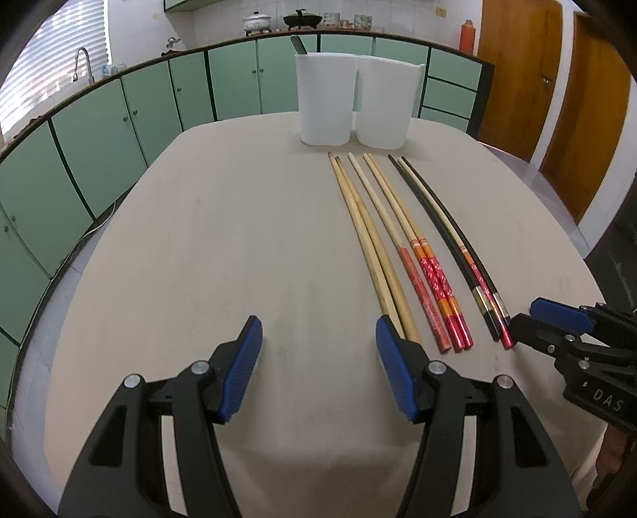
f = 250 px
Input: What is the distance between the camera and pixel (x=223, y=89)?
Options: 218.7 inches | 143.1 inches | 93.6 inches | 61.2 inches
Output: 61.2 inches
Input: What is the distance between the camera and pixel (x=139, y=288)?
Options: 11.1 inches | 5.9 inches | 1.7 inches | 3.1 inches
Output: 5.9 inches
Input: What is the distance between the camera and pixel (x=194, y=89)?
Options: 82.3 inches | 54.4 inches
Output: 54.4 inches
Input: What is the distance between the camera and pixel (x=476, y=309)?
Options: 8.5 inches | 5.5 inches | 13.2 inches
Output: 5.5 inches
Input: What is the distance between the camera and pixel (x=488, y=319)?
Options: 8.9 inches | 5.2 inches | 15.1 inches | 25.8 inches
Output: 5.2 inches
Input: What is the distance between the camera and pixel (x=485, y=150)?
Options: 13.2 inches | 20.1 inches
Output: 13.2 inches
